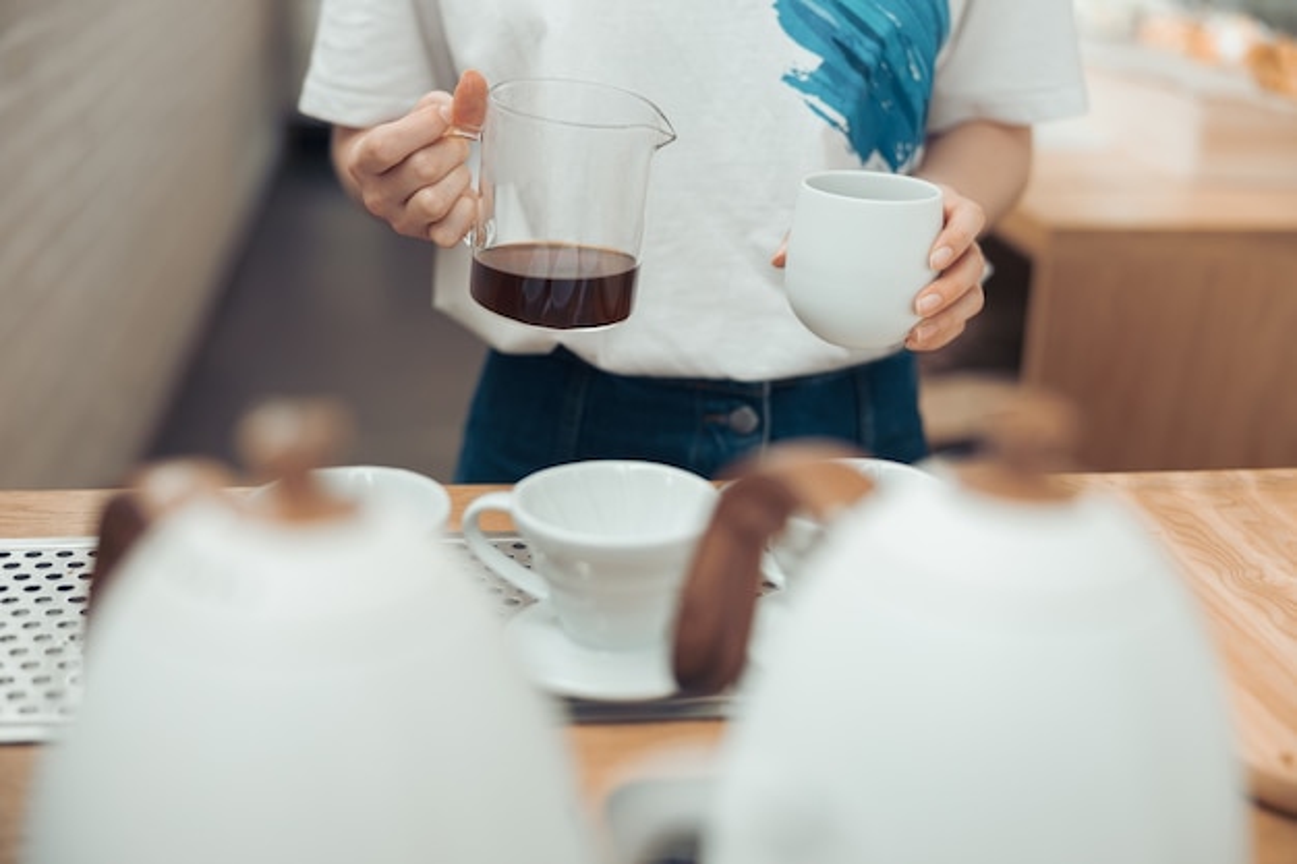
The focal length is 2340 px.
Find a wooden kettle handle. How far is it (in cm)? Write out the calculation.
Location: (744, 552)
Edges: (676, 682), (815, 444)
Apparent size = sqrt((815 - 676)^2 + (682 - 444)^2) = 276 px
Actual size ≈ 10.4 cm
Distance from the camera = focal length * actual size / apparent size = 2340 * 10.4 / 276 = 88.2 cm
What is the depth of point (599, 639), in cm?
105.6
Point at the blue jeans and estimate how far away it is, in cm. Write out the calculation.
Location: (674, 415)
Edges: (467, 423), (914, 407)
Apparent size = sqrt((914 - 467)^2 + (423 - 407)^2) = 447 px
Actual size ≈ 29.2 cm
Distance from the camera = focal length * actual size / apparent size = 2340 * 29.2 / 447 = 152.9 cm
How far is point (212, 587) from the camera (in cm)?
78.4
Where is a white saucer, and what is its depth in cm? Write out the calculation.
Location: (616, 666)
Edges: (523, 664), (769, 649)
Apparent size = sqrt((769 - 523)^2 + (664 - 649)^2) = 246 px
Actual size ≈ 11.2 cm
Distance from the camera = focal length * actual size / apparent size = 2340 * 11.2 / 246 = 106.5 cm
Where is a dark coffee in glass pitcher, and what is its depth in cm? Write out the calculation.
Location: (562, 202)
Edges: (543, 326), (581, 81)
Apparent size = sqrt((581 - 543)^2 + (326 - 81)^2) = 248 px
Actual size ≈ 13.3 cm
Distance from the camera = focal length * actual size / apparent size = 2340 * 13.3 / 248 = 125.5 cm
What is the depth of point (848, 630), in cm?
79.1
